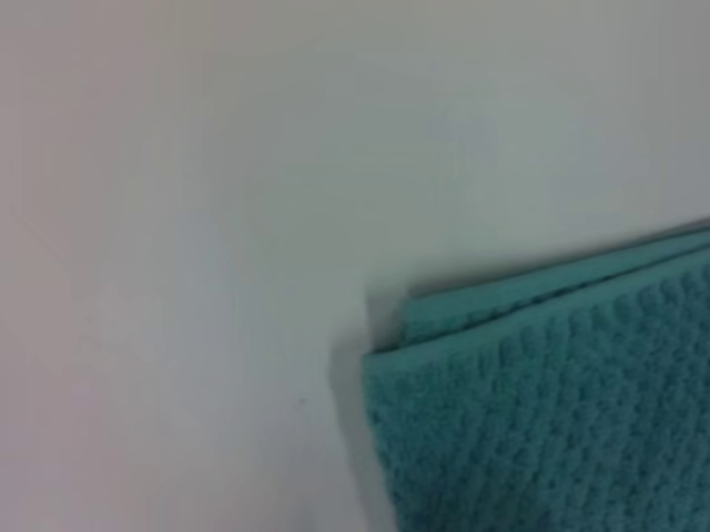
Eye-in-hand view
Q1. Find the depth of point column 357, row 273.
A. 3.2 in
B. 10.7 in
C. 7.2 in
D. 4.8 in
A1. C.

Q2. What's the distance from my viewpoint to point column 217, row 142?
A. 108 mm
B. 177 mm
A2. B.

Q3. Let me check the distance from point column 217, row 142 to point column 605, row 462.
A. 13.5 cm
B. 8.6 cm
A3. A.

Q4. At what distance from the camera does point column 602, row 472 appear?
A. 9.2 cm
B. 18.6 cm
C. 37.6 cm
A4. B.

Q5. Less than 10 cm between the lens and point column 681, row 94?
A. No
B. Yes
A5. A.

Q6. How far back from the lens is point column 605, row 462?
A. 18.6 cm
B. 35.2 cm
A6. A.

